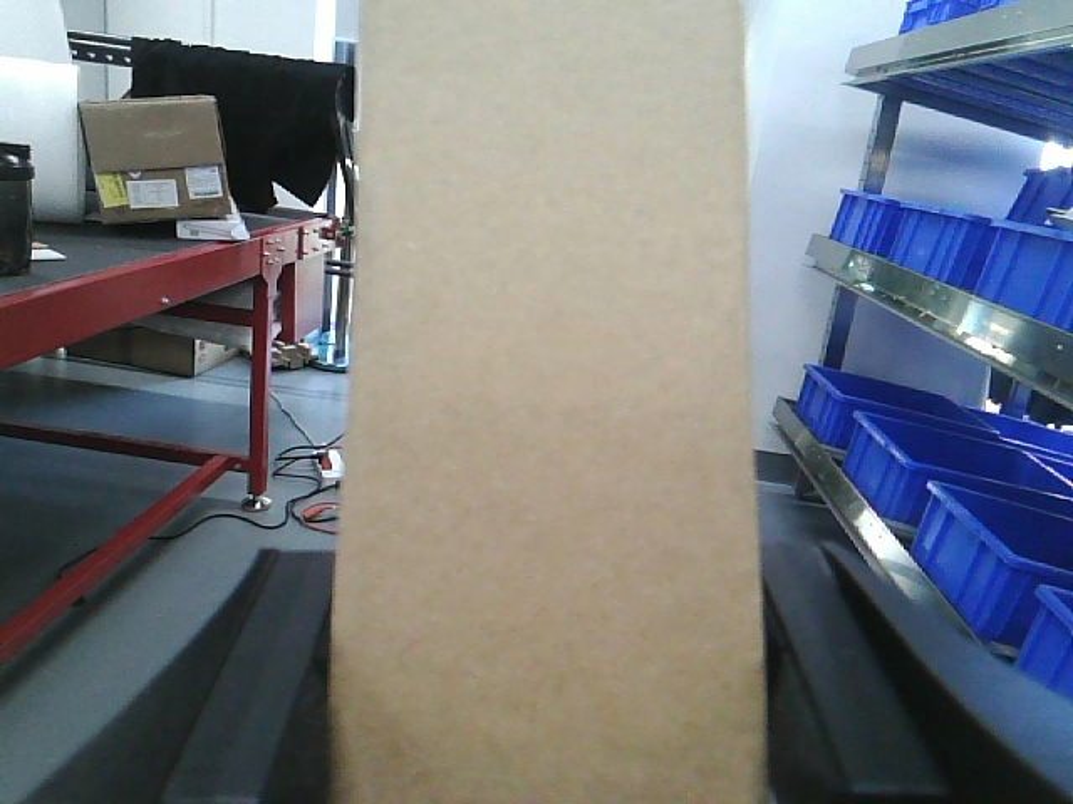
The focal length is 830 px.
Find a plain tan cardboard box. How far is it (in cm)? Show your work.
Pixel: (545, 386)
Opposite edges: (351, 402), (748, 402)
Size in pixels = 748 − 351 = 397 px
Real size ≈ 4.2 cm
Depth = focal length × real size ÷ size in pixels = 830 × 4.2 ÷ 397 = 8.8 cm
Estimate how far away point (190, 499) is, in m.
2.11
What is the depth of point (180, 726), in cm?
7.3
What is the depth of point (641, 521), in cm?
8.5
